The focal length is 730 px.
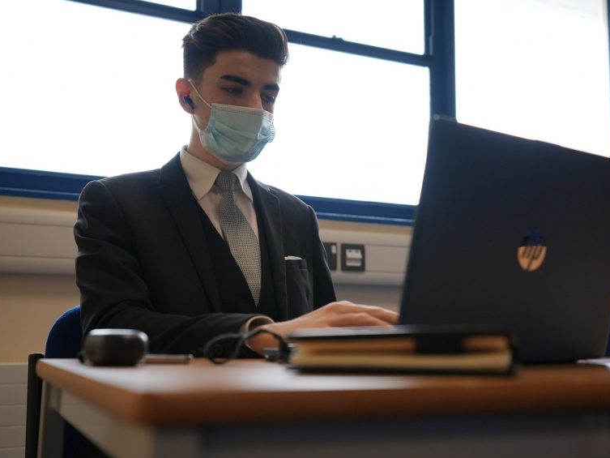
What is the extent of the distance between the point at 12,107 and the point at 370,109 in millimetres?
1353

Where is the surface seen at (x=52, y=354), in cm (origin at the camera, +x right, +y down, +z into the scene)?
(-48, 24, 142)

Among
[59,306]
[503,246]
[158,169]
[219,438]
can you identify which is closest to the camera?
[219,438]

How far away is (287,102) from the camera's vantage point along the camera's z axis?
9.39 feet

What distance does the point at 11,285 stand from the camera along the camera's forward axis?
2.23 meters

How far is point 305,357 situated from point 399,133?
240 centimetres

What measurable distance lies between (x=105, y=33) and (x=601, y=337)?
82.0 inches

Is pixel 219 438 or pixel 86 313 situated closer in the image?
pixel 219 438

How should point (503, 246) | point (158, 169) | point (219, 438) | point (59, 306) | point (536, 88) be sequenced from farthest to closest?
1. point (536, 88)
2. point (59, 306)
3. point (158, 169)
4. point (503, 246)
5. point (219, 438)

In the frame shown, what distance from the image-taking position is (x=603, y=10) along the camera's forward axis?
3.58 meters

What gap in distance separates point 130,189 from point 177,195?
111 mm

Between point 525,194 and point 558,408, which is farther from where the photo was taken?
point 525,194

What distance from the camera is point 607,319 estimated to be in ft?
3.34

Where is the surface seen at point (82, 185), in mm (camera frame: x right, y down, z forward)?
(-732, -144, 2448)

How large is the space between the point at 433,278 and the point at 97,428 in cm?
38

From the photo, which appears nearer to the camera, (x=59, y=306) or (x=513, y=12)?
(x=59, y=306)

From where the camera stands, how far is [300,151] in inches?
113

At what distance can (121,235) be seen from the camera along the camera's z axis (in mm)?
1656

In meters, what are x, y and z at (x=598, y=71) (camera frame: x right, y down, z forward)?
(1.43, -0.77, 3.54)

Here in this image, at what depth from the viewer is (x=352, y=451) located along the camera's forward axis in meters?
0.58

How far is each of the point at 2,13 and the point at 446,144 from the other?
2.09 meters

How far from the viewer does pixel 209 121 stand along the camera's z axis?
191 cm

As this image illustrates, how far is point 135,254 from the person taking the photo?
1670 mm
